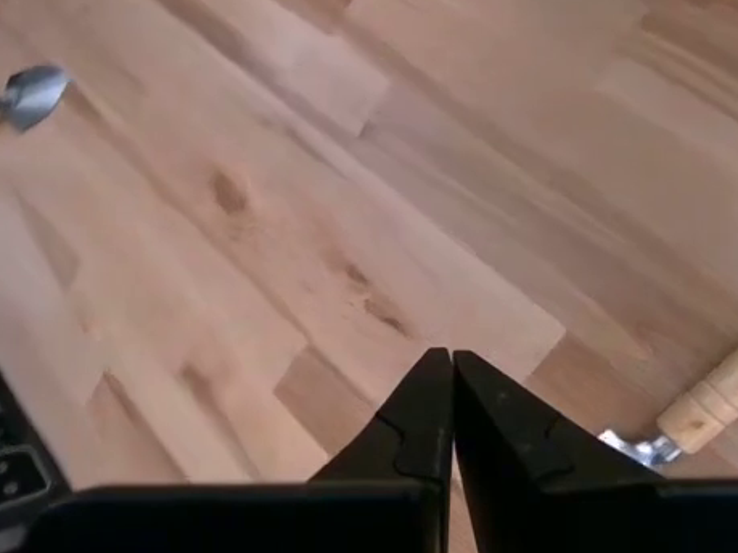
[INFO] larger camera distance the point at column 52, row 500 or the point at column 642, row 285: The point at column 52, row 500
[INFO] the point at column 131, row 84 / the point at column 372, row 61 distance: 195mm
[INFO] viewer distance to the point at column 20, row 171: 440mm
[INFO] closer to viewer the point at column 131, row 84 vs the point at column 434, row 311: The point at column 434, row 311
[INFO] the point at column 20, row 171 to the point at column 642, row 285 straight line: 465mm
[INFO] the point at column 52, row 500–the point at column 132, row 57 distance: 313mm
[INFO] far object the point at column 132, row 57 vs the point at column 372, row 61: The point at column 132, row 57
